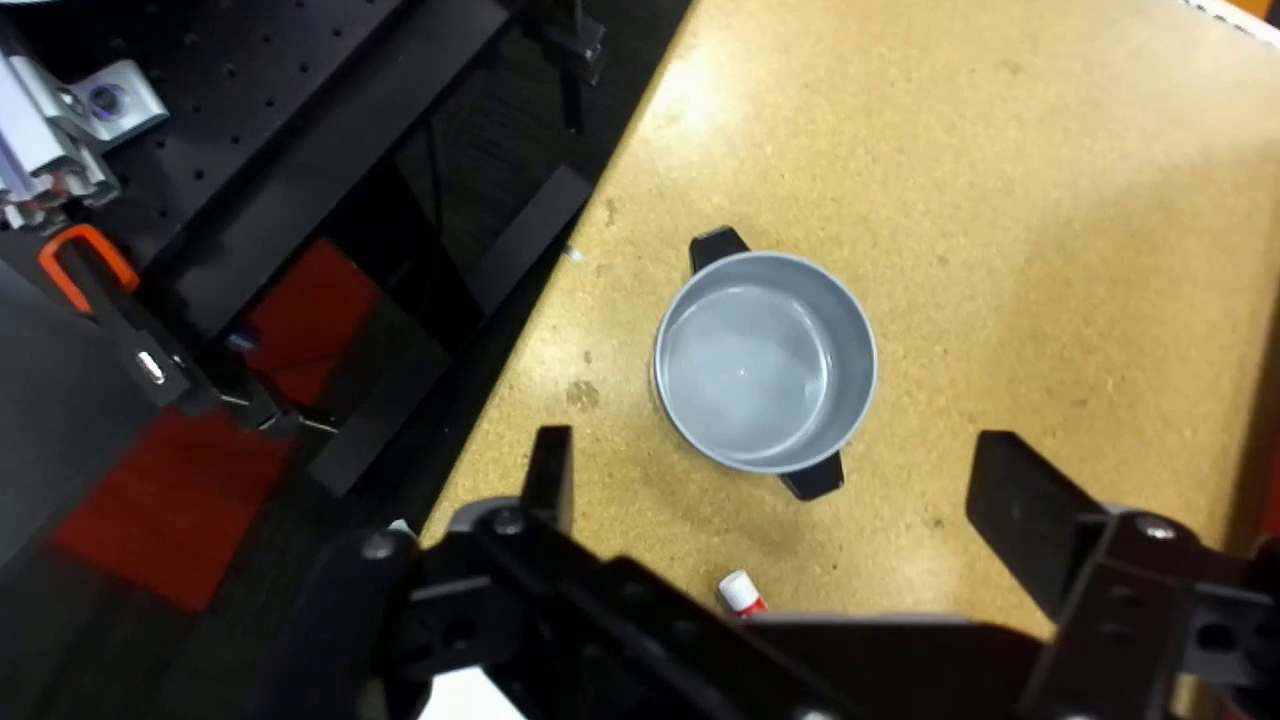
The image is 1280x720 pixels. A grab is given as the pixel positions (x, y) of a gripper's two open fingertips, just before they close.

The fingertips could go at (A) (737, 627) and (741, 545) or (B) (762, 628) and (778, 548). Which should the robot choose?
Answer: A

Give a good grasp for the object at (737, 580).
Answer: [[737, 551], [741, 621]]

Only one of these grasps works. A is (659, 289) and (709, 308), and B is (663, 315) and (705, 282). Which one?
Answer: A

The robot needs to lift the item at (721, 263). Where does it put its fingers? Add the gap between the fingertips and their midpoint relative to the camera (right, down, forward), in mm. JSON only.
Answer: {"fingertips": [[811, 336], [868, 304]], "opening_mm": 42, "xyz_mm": [122, -26, 446]}

